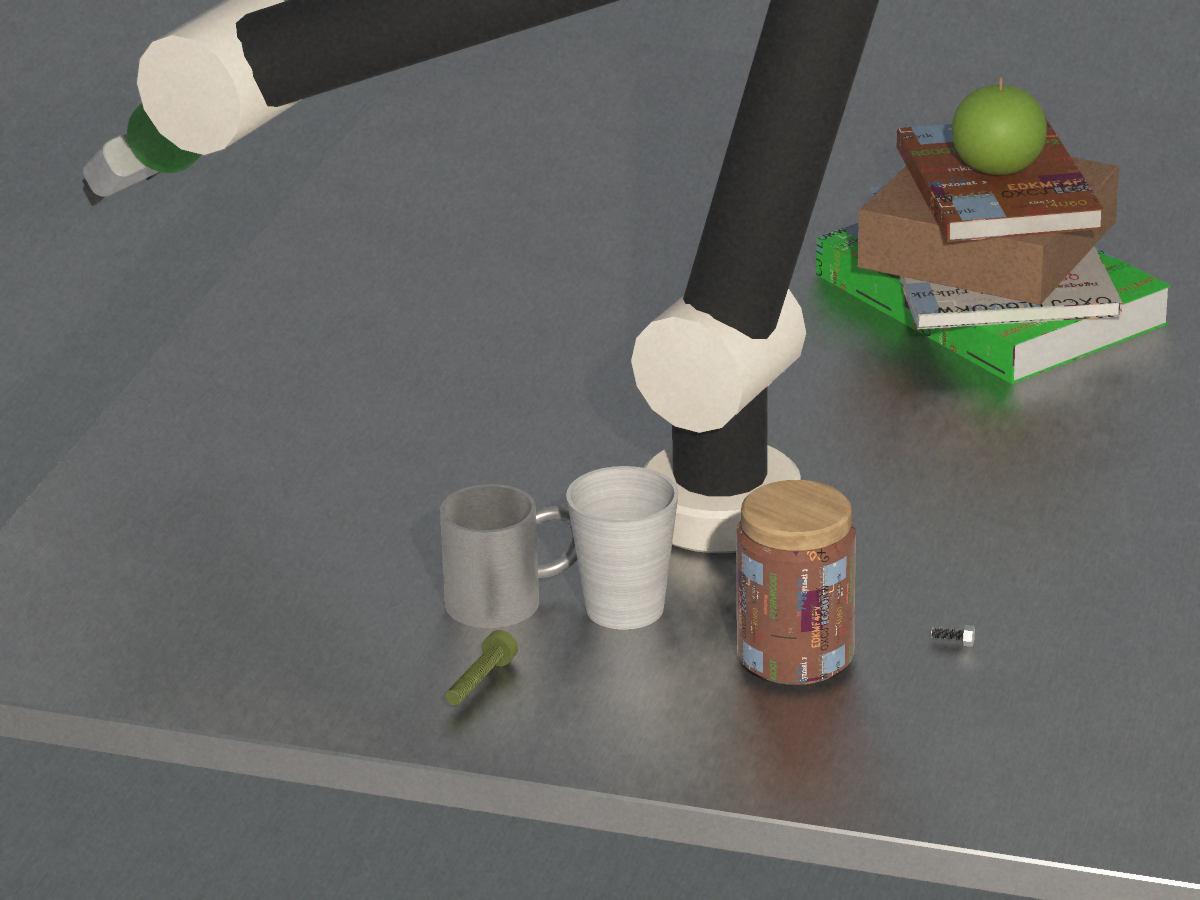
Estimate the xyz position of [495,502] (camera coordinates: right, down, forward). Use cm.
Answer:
(-7.3, 3.7, 245.3)

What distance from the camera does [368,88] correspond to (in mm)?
5524

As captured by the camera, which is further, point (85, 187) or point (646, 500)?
point (85, 187)

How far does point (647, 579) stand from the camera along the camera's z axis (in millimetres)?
2403

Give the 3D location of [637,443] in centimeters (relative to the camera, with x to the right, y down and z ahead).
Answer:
(2.8, -0.5, 265.4)

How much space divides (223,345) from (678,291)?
37.5 cm

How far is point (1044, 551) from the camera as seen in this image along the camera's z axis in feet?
8.210

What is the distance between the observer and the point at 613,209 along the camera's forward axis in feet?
9.896

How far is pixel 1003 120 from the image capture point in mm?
2740

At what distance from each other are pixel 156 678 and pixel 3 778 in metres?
1.543

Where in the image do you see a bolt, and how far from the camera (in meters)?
[956,634], 2.394 meters

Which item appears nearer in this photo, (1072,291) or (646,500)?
(646,500)

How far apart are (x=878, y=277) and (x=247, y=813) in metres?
1.265

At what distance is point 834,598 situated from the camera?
232.7 centimetres

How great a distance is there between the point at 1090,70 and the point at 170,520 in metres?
3.214

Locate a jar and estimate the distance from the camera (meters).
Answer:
[796,582], 2.312 meters

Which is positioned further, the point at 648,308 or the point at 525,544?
the point at 648,308

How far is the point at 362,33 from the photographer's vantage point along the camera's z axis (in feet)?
7.880

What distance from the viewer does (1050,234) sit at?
107.42 inches
